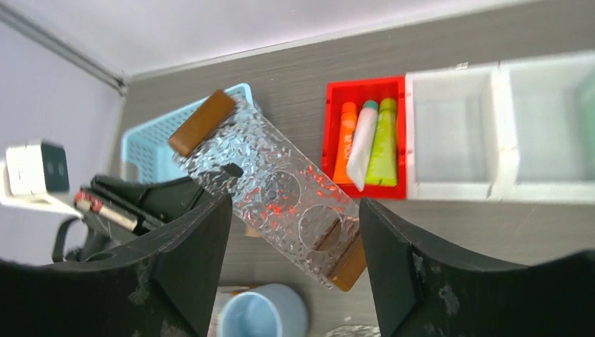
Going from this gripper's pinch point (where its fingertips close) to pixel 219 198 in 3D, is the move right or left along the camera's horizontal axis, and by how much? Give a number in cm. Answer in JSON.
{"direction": "left", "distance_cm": 3.4}

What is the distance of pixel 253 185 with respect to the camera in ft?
0.770

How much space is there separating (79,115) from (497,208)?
911 millimetres

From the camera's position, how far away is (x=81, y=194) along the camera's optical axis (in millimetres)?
233

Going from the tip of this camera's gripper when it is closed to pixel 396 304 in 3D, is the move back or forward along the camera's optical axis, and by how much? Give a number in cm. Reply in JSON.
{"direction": "back", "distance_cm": 5.6}

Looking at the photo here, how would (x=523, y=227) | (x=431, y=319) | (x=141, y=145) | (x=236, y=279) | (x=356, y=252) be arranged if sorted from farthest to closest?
(x=141, y=145), (x=236, y=279), (x=523, y=227), (x=356, y=252), (x=431, y=319)

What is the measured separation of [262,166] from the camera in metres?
0.239

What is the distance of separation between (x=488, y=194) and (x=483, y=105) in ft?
0.456

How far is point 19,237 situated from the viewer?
62.5 cm

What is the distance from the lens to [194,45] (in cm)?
68.4

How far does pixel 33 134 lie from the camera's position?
65.8cm

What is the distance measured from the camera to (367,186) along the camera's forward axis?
1.507 ft

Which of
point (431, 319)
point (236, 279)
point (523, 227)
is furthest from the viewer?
point (236, 279)

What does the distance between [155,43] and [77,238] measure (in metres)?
0.497

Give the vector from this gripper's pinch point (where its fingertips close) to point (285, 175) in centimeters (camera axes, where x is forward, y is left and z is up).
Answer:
(9.3, 0.8, 1.2)

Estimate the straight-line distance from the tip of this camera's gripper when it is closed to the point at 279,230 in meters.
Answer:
0.093

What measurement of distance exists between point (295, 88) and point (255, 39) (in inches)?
6.14

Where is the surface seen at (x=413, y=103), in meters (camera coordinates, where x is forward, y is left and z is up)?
(0.440, -0.166, 0.096)

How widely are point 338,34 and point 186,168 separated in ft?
1.639

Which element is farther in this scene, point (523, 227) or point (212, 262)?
point (523, 227)

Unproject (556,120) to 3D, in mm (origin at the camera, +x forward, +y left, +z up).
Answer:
(432, -370, 71)

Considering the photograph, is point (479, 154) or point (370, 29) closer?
point (479, 154)

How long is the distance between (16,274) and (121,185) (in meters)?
0.233

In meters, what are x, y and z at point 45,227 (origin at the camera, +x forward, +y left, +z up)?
(0.669, 0.566, -0.128)

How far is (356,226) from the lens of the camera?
0.254 meters

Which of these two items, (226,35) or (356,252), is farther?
(226,35)

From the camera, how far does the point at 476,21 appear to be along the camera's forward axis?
522mm
